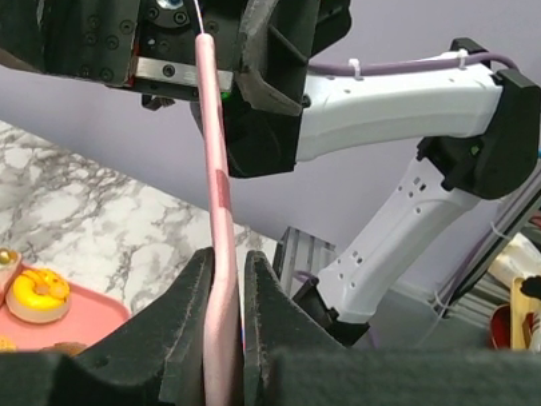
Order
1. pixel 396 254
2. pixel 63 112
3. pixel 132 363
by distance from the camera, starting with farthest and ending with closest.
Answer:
pixel 63 112, pixel 396 254, pixel 132 363

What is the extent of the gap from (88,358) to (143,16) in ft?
0.68

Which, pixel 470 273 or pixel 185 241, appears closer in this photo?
pixel 185 241

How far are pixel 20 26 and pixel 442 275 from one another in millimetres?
853

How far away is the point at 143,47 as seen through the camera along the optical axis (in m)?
0.25

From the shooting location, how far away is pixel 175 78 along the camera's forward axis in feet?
0.80

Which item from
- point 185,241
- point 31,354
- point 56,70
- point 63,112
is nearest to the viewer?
point 31,354

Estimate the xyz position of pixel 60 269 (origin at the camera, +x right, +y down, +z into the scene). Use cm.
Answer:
(-27.0, 8.5, 66.6)

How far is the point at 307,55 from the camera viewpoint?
0.23m

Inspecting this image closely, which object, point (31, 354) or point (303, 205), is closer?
point (31, 354)

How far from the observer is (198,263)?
12.9cm

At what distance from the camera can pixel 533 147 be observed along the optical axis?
0.46 m

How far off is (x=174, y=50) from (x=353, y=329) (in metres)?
0.43

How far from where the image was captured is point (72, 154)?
0.86m

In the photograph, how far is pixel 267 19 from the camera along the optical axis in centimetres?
19.0

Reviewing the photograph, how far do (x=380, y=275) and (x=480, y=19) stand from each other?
0.40 metres

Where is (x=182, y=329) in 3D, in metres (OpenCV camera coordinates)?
(-0.015, 0.021, 0.089)

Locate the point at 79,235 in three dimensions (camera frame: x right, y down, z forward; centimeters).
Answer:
(-26.7, 4.6, 72.4)

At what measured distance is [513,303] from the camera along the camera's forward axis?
952mm

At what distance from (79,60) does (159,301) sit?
0.561 feet

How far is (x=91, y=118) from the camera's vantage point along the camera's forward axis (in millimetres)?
870

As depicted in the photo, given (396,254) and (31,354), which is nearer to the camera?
(31,354)

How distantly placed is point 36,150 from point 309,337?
84.5cm
